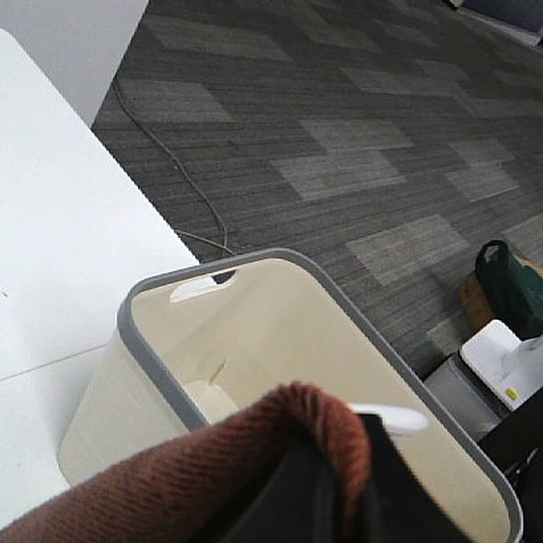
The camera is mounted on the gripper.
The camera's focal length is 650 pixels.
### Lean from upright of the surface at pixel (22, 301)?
90 degrees.

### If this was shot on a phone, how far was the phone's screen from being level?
58 degrees.

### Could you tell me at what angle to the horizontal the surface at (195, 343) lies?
81 degrees.

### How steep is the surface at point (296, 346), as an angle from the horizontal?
89 degrees.

